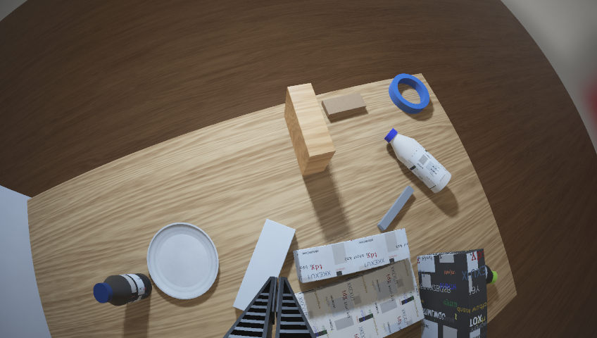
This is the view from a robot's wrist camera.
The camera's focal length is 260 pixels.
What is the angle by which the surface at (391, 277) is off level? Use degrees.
0
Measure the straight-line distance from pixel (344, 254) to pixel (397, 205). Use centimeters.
17
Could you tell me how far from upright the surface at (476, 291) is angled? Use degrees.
90
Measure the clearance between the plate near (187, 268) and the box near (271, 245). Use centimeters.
5
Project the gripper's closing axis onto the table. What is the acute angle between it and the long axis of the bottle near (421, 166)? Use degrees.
41
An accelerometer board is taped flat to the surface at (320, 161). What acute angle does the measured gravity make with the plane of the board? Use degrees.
0
